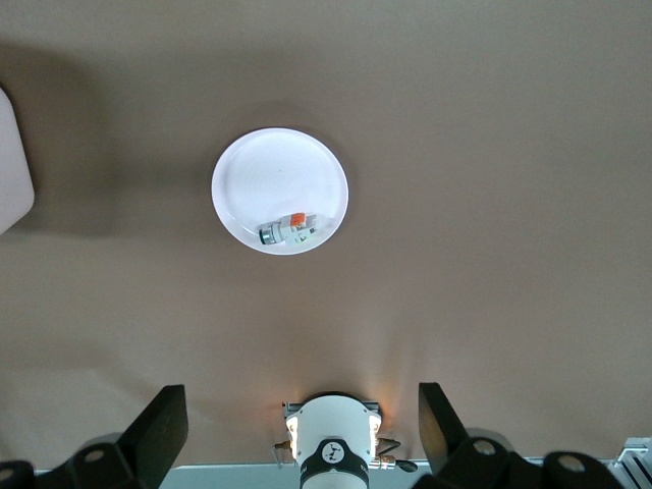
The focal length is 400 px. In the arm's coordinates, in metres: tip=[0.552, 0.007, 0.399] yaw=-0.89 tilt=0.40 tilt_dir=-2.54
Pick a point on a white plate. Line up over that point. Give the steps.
White plate: at (277, 172)
Spot straight below the gripper: (325, 139)
Gap right in the picture ≈ -0.065 m
Gap up in the picture ≈ -0.042 m
Picture right, in the arm's axes = (cos(yaw), sin(yaw)) = (cos(-0.89), sin(-0.89)) = (0.629, -0.777)
Picture up, in the arm's axes = (-sin(yaw), cos(yaw)) = (0.777, 0.629)
Move = gap right · picture right + gap up · picture up = -0.065 · (0.629, -0.777) + (-0.042) · (0.777, 0.629) = (-0.074, 0.024) m
Target = tip + move = (0.552, 0.007) + (-0.074, 0.024) = (0.478, 0.031) m
Distance to move = √((-0.074)² + 0.024²) = 0.078 m
Lined up before the move (within 0.02 m)? 0.078 ≥ 0.02, so no
